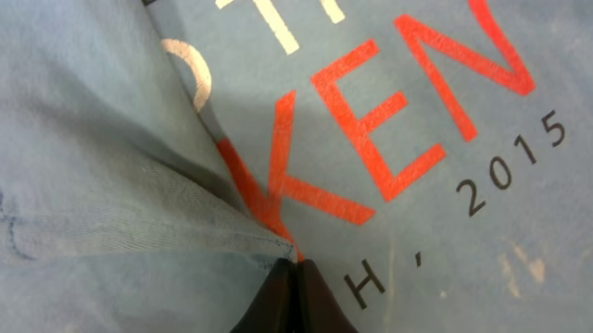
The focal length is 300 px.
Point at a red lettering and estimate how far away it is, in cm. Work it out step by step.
Location: (357, 129)
Opposite edges: (349, 139), (407, 102)
Apparent span = √((407 - 349)² + (139 - 102)²) = 69 px
Real span ≈ 2.8 cm
Distance = focal length × real span / apparent span = 300 × 2.8 / 69 = 12.2 cm
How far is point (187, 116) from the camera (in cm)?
10.5
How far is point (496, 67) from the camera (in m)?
0.13
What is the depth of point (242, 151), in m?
0.11
